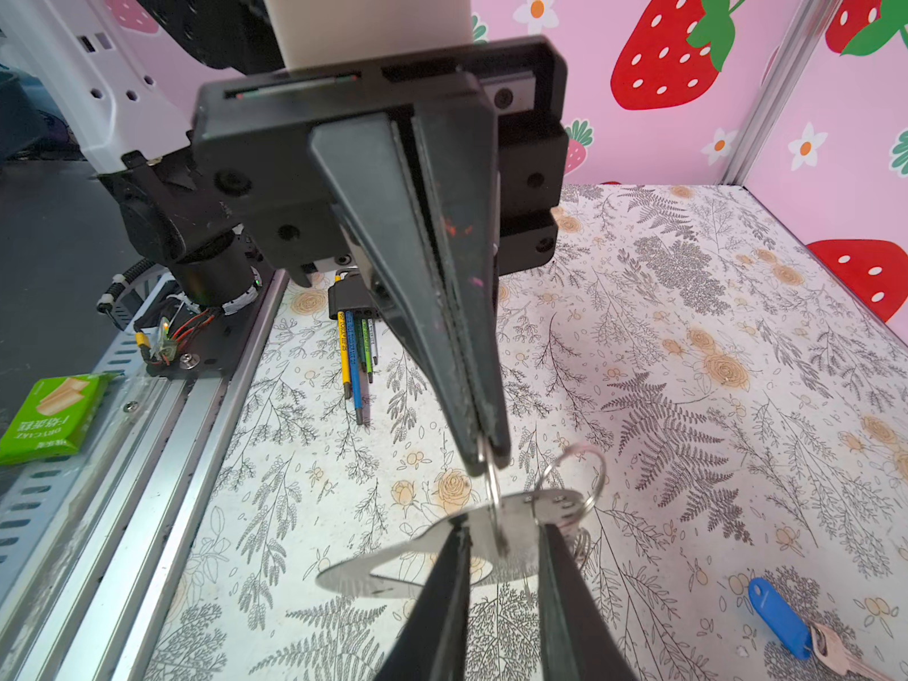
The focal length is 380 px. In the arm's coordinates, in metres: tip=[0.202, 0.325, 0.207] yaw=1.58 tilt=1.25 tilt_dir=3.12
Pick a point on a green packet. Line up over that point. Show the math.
Green packet: at (50, 424)
Where the gripper would land: (464, 658)
Error right in the image ≈ -0.324 m
Error up in the image ≈ 0.128 m
Image right, in the arm's axes = (cos(yaw), sin(yaw)) = (cos(1.58), sin(1.58)) = (-0.009, 1.000)
Image up, in the arm's axes = (-sin(yaw), cos(yaw)) = (-1.000, -0.009)
Move = error right * image right + error up * image up = -0.324 * (-0.009, 1.000) + 0.128 * (-1.000, -0.009) = (-0.125, -0.325) m
Goal = tip + move = (0.202, 0.325) + (-0.125, -0.325) = (0.077, 0.000) m
Distance to move = sqrt((-0.125)^2 + (-0.325)^2) = 0.348 m
Already lined up (within 0.02 m)? 0.348 >= 0.02, so no
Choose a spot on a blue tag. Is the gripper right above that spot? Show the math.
Blue tag: at (791, 630)
Where the gripper would land: (464, 658)
Error right in the image ≈ 0.212 m
Error up in the image ≈ 0.013 m
Image right, in the arm's axes = (cos(yaw), sin(yaw)) = (cos(1.58), sin(1.58)) = (-0.009, 1.000)
Image up, in the arm's axes = (-sin(yaw), cos(yaw)) = (-1.000, -0.009)
Move = error right * image right + error up * image up = 0.212 * (-0.009, 1.000) + 0.013 * (-1.000, -0.009) = (-0.015, 0.212) m
Goal = tip + move = (0.202, 0.325) + (-0.015, 0.212) = (0.187, 0.537) m
Distance to move = sqrt((-0.015)^2 + 0.212^2) = 0.213 m
Lined up (within 0.02 m)? 0.213 >= 0.02, so no
